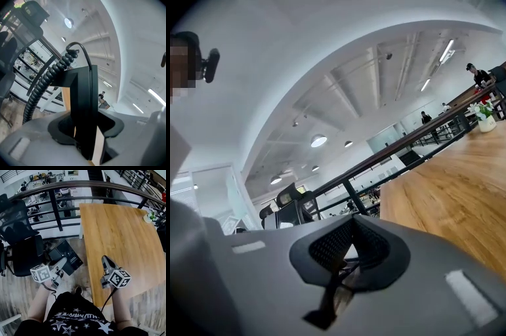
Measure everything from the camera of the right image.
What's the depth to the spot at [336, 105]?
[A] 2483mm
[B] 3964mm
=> B
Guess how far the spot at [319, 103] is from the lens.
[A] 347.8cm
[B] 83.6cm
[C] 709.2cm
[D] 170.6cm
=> A
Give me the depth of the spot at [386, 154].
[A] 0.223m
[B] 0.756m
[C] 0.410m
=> B
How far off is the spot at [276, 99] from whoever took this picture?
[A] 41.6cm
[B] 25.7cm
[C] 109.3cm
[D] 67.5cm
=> C
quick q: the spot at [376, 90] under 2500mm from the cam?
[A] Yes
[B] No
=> B
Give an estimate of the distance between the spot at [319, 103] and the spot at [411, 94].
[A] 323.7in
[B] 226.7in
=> B
